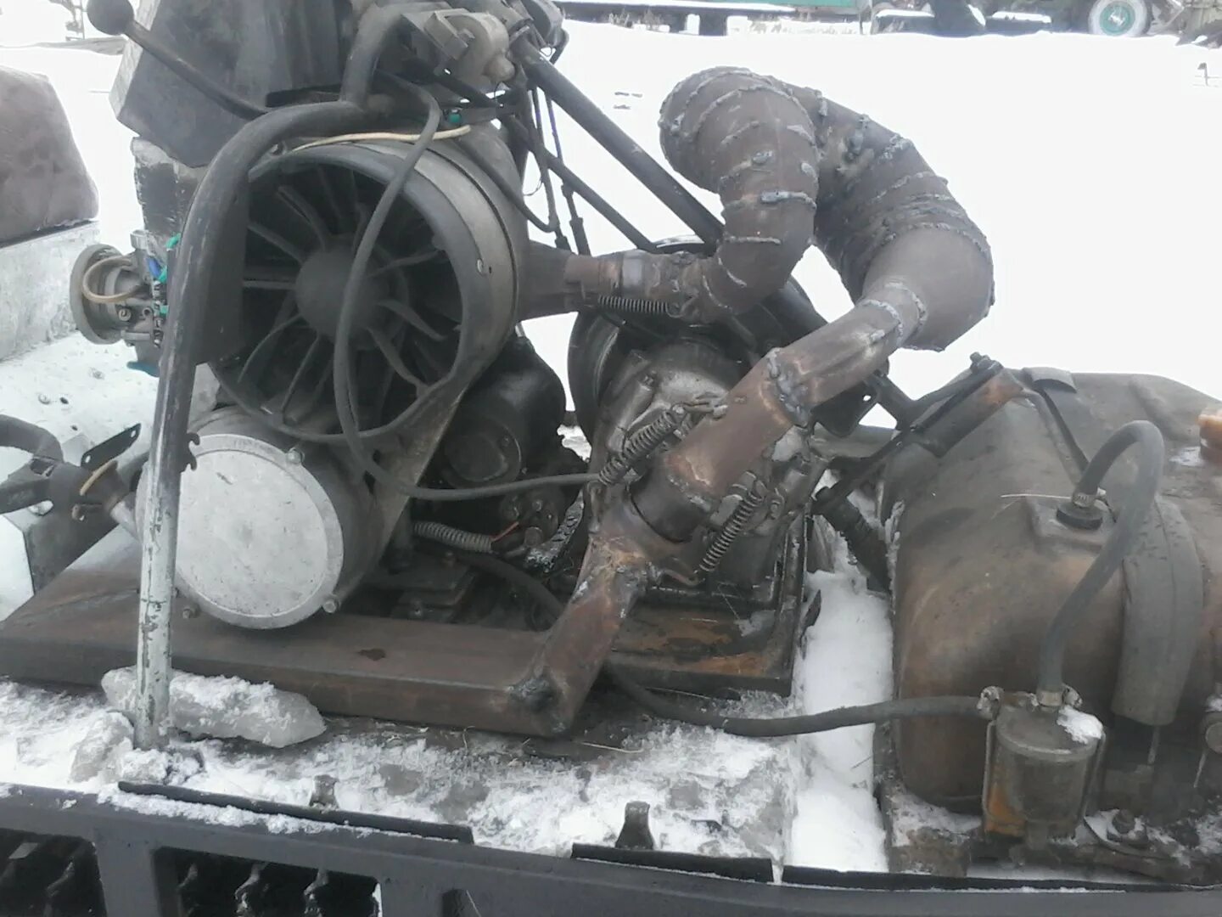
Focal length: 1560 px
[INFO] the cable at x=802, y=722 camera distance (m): 1.28
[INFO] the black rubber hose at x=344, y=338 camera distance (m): 1.24
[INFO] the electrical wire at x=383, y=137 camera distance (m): 1.30
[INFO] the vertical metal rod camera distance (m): 1.20
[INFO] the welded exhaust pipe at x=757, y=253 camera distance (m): 1.30
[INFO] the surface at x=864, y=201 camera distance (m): 1.47
